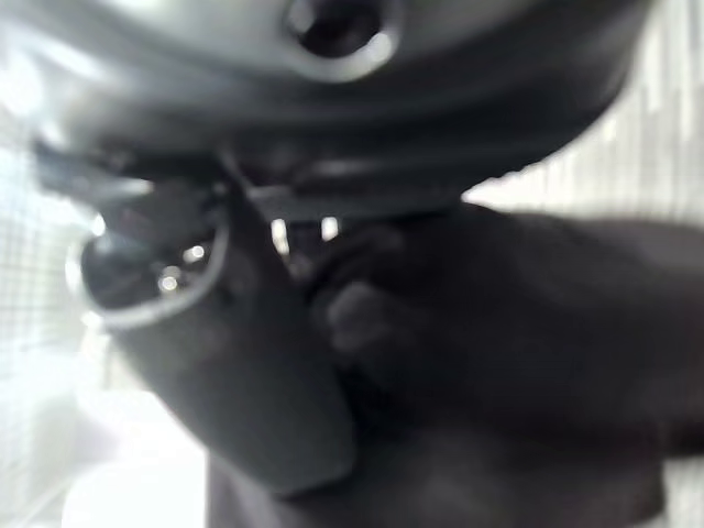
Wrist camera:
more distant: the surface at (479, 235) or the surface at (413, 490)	surface at (479, 235)
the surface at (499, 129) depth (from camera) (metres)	0.068
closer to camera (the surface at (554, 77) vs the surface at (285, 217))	surface at (554, 77)
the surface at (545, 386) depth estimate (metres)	0.084
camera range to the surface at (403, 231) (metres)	0.106
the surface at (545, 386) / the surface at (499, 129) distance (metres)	0.063
